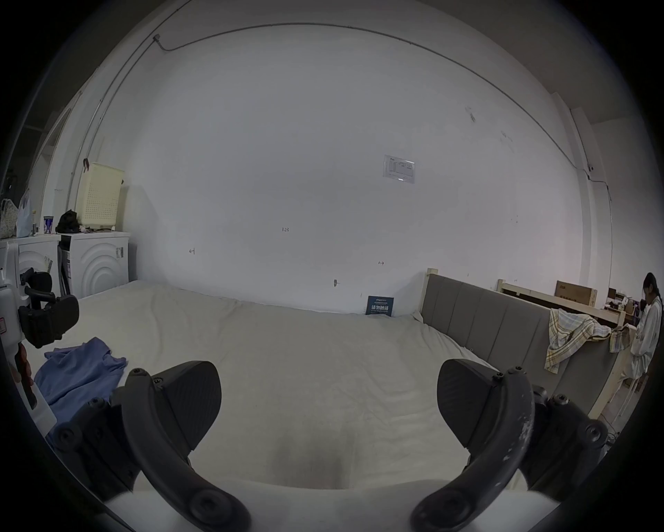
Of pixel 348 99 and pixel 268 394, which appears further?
pixel 348 99

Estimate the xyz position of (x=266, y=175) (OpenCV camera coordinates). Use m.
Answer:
(-0.407, -0.565, 1.088)

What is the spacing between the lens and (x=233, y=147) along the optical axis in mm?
1042

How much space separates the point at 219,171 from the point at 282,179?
1.484 feet

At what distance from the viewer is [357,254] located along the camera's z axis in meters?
1.19

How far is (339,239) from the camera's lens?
3.833ft

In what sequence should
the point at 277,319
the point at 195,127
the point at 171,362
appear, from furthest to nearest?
the point at 195,127
the point at 277,319
the point at 171,362

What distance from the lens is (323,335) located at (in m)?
0.82

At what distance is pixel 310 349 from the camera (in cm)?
68.9

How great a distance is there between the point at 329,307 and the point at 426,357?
678 mm

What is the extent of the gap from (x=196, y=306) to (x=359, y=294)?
3.117 feet

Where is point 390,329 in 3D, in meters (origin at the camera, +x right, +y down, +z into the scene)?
(0.297, 0.322, 0.942)

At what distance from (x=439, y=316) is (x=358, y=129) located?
1.26 m

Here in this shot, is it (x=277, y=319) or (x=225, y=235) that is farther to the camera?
(x=225, y=235)

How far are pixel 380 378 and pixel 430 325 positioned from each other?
62.4 cm

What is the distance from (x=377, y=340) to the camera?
0.81 m

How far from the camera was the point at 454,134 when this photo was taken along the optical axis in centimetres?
114.2

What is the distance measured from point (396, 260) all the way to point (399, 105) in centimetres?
117.0

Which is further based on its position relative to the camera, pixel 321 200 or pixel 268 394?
pixel 321 200

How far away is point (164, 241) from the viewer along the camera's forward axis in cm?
106.7

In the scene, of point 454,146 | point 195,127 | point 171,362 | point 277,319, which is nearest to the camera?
point 171,362

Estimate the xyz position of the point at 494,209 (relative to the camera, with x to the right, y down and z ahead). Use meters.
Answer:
(1.355, -0.482, 1.234)

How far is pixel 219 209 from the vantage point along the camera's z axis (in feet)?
3.56
